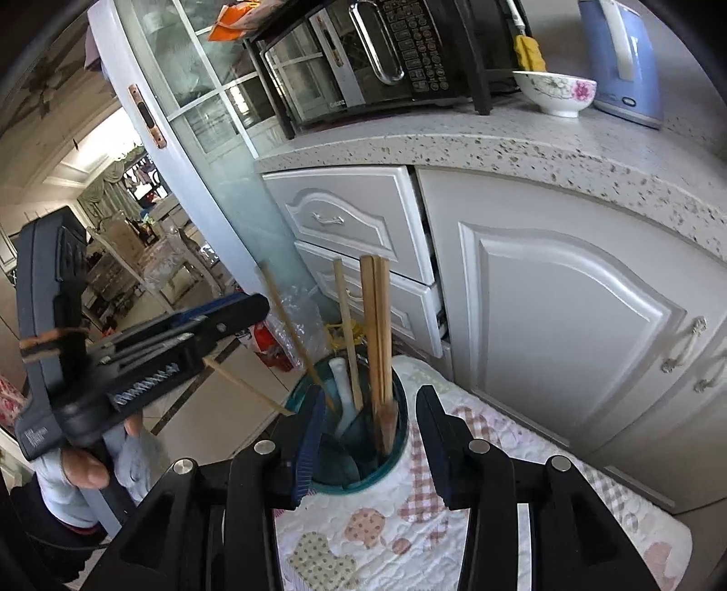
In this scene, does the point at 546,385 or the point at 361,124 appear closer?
the point at 361,124

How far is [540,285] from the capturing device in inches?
12.46

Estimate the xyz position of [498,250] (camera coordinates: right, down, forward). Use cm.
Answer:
(17.5, -9.7, 33.5)

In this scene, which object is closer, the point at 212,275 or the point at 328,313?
the point at 328,313

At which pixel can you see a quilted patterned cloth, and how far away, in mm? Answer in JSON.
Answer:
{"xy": [455, 537], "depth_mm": 222}

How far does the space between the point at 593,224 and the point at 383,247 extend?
14.02 inches

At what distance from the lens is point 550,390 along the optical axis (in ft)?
1.457

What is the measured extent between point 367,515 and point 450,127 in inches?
18.07

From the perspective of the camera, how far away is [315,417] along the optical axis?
4.03 inches

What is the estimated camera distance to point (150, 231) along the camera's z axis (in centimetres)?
345.3

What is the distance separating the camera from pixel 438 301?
1.726 feet

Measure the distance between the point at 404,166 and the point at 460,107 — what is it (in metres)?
0.168

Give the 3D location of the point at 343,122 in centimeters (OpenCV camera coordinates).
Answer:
(-5.0, -43.7, 49.5)

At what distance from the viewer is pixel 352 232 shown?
1.725 feet

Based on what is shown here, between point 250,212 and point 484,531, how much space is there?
80.6 cm

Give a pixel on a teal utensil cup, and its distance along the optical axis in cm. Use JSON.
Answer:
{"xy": [386, 464], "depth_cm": 19.6}

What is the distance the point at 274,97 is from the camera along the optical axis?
492 mm

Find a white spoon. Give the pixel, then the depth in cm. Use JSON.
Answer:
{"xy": [342, 391], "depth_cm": 25.9}

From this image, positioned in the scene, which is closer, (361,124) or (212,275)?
(361,124)

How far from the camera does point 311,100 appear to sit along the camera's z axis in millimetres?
453
